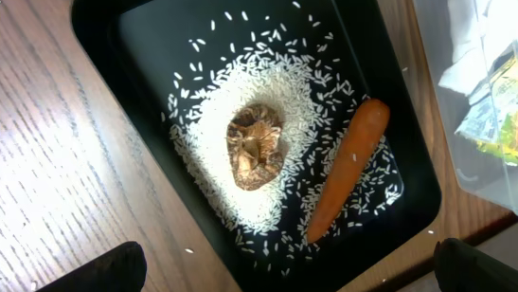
In a list sorted by increasing x-coordinate, would an object exactly at the image centre come before or after the carrot?
[a] after
[b] before
-> [b] before
If you guide a person facing the camera toward the carrot by clock directions, with 12 straight ahead, is it closer to 9 o'clock or 3 o'clock?
[a] 3 o'clock
[b] 9 o'clock
-> [b] 9 o'clock
